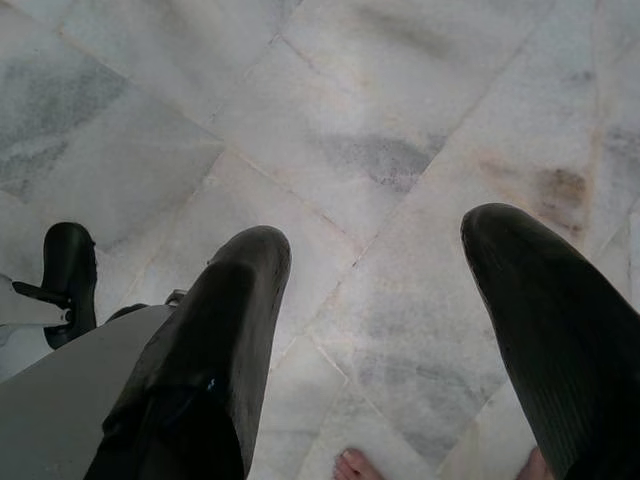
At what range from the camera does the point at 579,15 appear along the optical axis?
0.68 m

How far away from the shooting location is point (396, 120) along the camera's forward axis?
2.142 ft

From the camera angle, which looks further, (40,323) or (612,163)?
(612,163)

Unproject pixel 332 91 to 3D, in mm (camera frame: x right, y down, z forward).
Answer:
(18, -233, 644)

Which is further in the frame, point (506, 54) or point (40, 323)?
point (506, 54)

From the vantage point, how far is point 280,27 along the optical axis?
63.5 centimetres

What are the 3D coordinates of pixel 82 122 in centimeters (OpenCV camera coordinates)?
(-36.9, -17.7, 61.8)

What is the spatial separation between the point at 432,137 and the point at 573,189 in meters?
0.26

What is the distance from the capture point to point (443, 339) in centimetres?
66.7

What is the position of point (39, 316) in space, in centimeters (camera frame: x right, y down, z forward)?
(-38.0, 10.7, 53.9)

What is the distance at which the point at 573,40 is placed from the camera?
0.68 metres

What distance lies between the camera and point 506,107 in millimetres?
668

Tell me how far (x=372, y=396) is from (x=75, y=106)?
65.4cm

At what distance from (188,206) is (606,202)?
70.4 centimetres

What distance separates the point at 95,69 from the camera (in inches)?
24.24

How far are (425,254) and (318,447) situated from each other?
0.36 metres

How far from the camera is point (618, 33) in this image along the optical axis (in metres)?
0.68

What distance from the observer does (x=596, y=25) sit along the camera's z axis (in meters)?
0.68

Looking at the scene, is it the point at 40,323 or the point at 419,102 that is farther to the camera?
the point at 419,102

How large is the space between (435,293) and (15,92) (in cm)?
72.7

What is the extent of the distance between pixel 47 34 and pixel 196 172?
304mm
